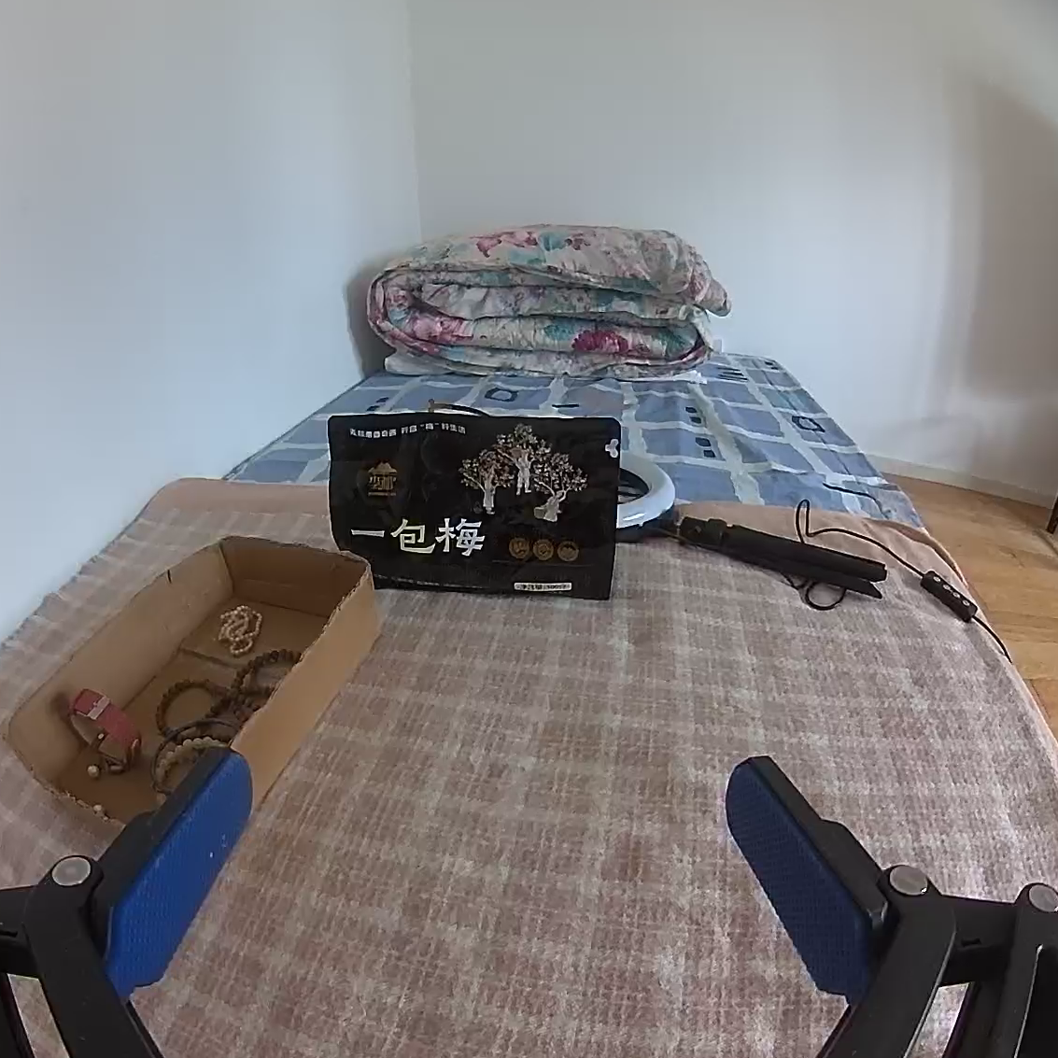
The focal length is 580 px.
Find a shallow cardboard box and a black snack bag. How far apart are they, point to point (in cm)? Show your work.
Shallow cardboard box: pixel (316, 599), depth ≈ 45.4 cm
Black snack bag: pixel (460, 502), depth ≈ 45.9 cm
Gap across the image ≈ 14.1 cm
Depth gap = 45.9 − 45.4 = 0.5 cm
Straight-line distance = √(gap across the image² + depth gap²) = √(14.1² + 0.5²) = 14.1 cm
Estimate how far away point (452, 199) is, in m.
1.354
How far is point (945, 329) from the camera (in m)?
1.183
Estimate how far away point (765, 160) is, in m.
1.096
